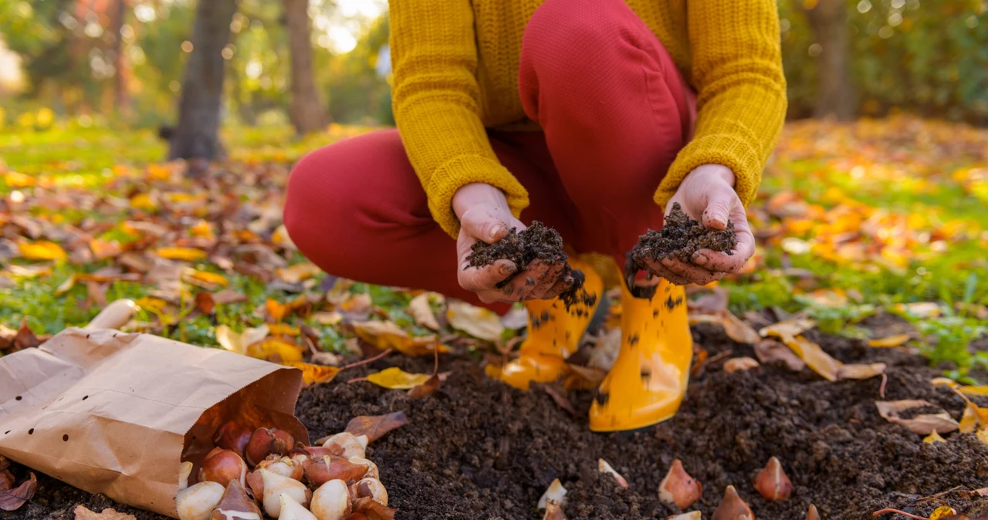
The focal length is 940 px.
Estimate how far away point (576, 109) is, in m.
0.941
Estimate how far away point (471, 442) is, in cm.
95.7
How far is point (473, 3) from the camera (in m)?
1.039
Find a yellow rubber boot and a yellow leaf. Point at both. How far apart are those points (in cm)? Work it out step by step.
Yellow rubber boot: at (647, 362), depth ≈ 103.3 cm
Yellow leaf: at (396, 339), depth ≈ 113.2 cm
Difference in the image plane ≈ 28.8 cm
Depth difference = 113.2 − 103.3 = 9.9 cm
Total distance = √(difference in the image plane² + depth difference²) = √(28.8² + 9.9²) = 30.5 cm
